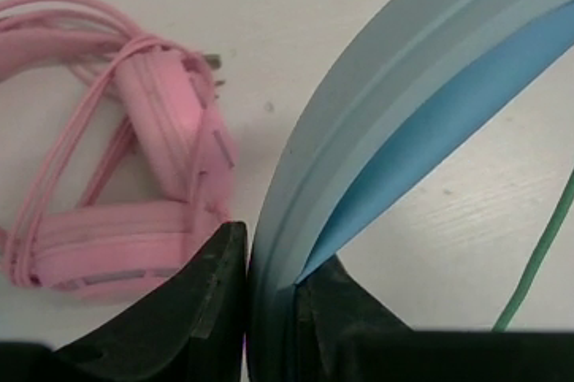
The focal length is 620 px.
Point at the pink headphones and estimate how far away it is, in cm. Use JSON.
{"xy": [94, 251], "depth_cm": 31.9}
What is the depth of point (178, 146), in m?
0.329
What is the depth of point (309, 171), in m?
0.106
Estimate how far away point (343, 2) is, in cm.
45.4
